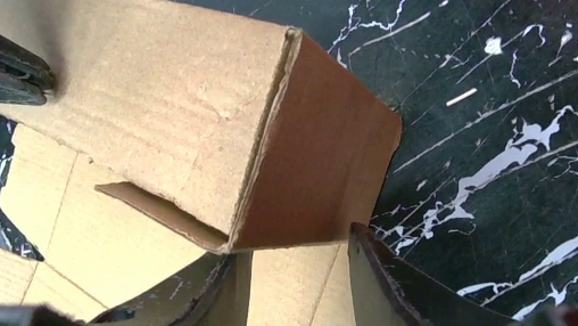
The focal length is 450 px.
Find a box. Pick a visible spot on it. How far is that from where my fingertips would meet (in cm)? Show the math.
Where the fingertips would meet: pixel (301, 236), depth ≈ 14.9 cm
Box: pixel (242, 139), depth ≈ 9.9 cm
Forward = object depth − fingertip depth = 9.9 − 14.9 = -5.0 cm
Right of the fingertips ≈ -1.2 cm
Down from the fingertips ≈ -2.8 cm
Total distance = √(forward² + right² + down²) = √((-5.0)² + (-1.2)² + (-2.8)²) = 5.9 cm
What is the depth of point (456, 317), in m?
0.073
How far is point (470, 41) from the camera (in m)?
0.167
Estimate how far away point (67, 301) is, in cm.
24.8
